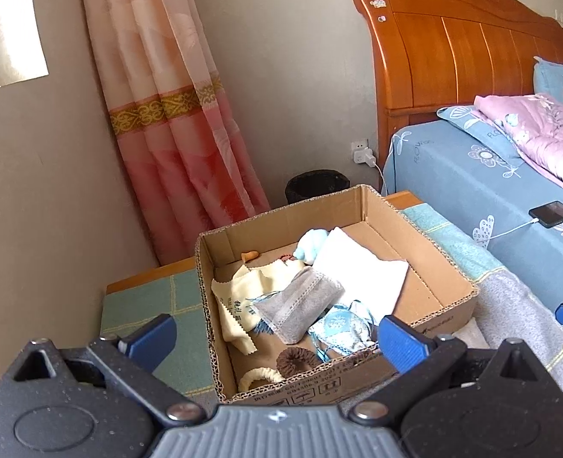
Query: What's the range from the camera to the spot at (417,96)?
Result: It's roughly 1.088 metres from the lens.
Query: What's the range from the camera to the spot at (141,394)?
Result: It's roughly 0.062 metres from the lens.
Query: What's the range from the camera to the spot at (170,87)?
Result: It's roughly 0.684 metres from the lens.
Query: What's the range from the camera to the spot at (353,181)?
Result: It's roughly 1.427 metres from the lens.
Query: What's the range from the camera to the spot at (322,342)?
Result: It's roughly 0.311 metres from the lens.
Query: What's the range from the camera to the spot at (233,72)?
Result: It's roughly 1.061 metres from the lens.
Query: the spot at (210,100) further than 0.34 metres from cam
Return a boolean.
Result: True
